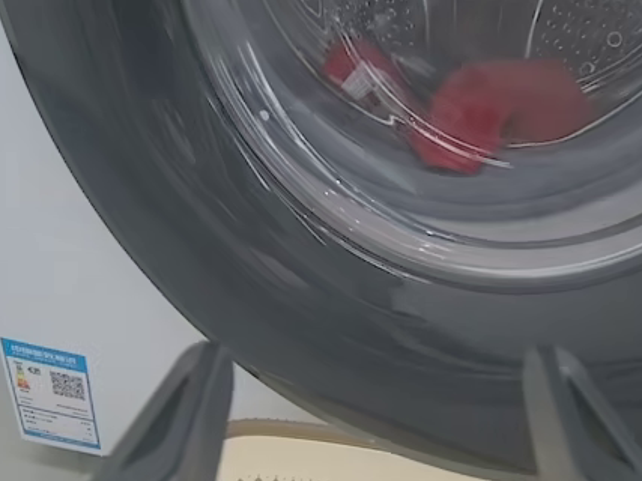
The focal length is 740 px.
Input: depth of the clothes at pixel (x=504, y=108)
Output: About 44.8 cm.
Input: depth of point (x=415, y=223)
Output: About 43.1 cm.
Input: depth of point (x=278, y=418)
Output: About 51.9 cm.
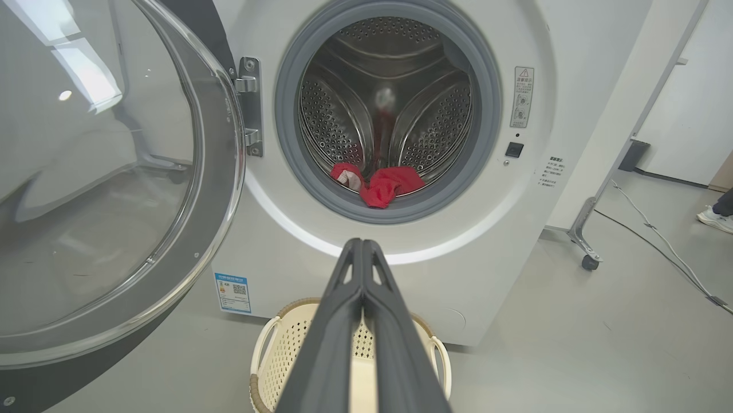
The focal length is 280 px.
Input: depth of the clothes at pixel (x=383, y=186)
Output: About 53.3 cm.
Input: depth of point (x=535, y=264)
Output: About 103.2 cm.
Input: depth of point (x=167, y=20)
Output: About 21.7 cm.
